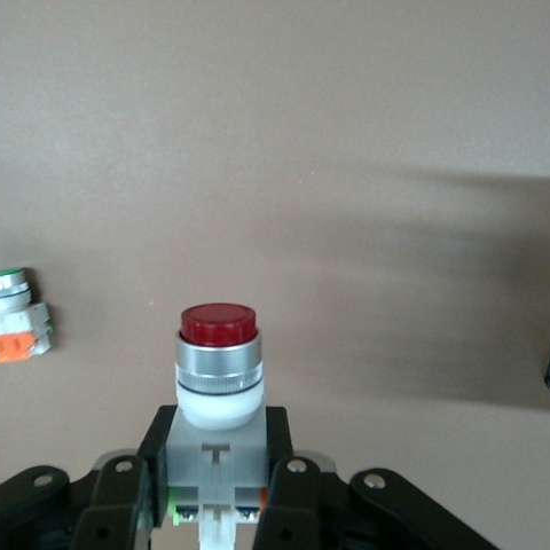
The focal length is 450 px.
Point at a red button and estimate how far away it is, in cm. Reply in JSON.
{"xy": [213, 325], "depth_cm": 13.0}
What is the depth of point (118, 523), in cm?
8.8
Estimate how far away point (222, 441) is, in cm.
13.3
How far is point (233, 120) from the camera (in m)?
0.30
